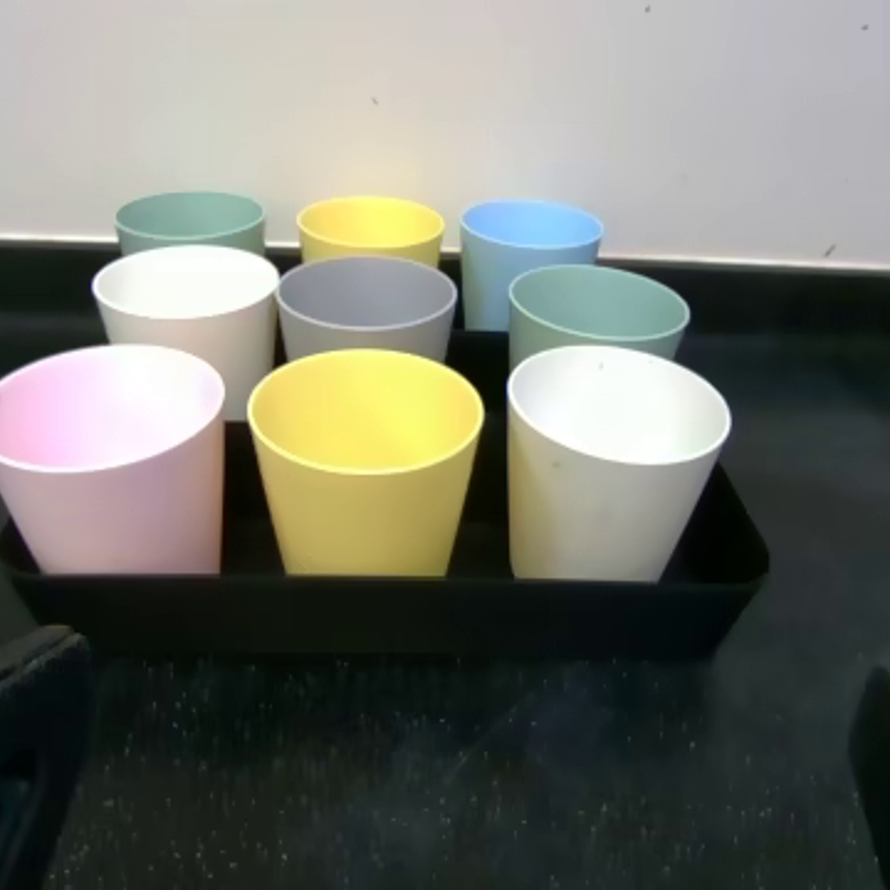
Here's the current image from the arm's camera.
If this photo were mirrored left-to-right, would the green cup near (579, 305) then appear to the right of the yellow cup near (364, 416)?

No

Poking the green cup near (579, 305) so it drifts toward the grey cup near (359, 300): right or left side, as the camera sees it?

Right

